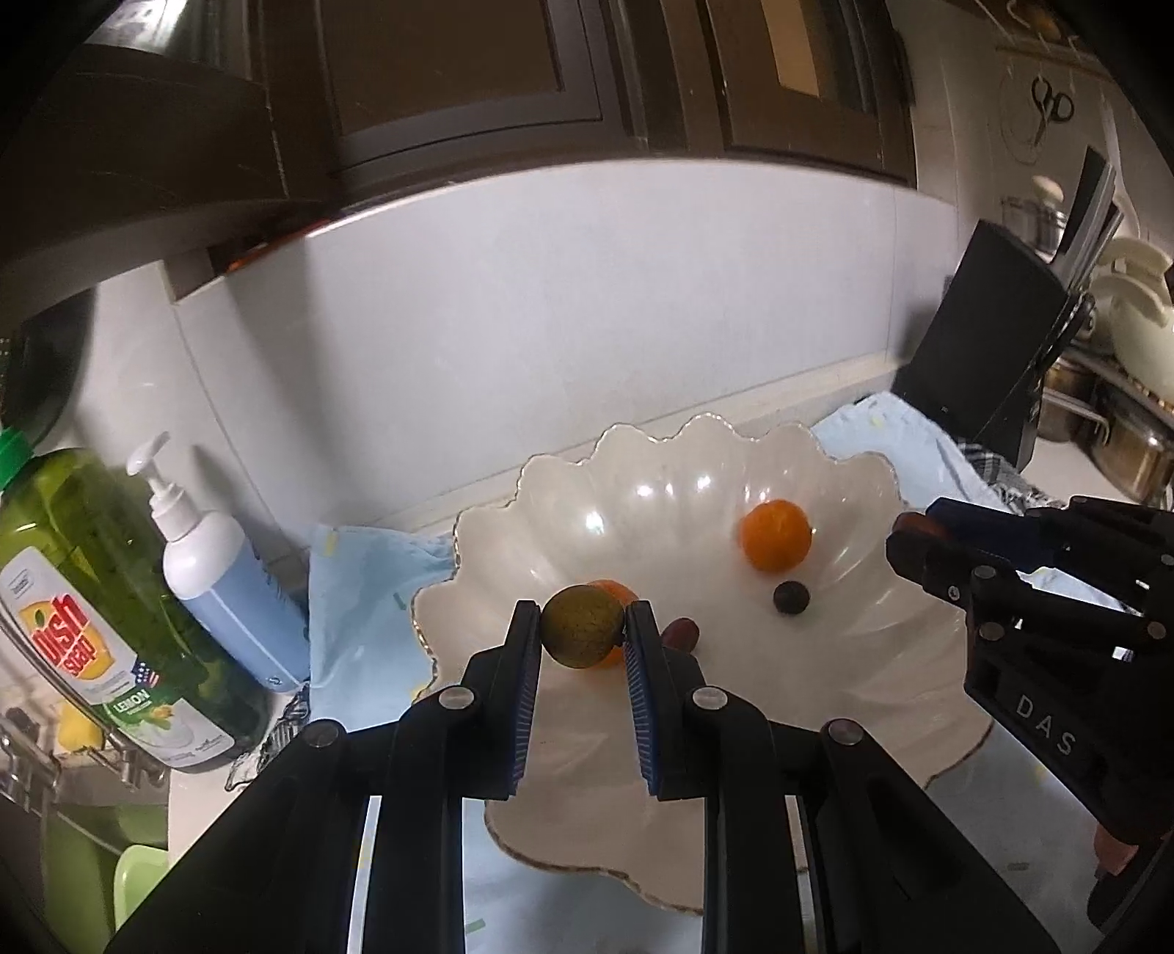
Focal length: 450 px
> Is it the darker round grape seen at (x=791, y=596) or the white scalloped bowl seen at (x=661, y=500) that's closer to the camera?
The darker round grape is nearer the lens.
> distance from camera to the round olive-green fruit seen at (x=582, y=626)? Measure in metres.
0.109 metres.
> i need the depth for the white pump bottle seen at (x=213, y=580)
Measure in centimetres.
Around 17.7 centimetres.
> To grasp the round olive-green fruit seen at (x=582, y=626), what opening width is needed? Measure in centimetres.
It measures about 2.0 centimetres.
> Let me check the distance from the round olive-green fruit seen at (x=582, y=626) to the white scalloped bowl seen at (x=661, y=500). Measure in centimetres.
It comes to 19.9 centimetres.
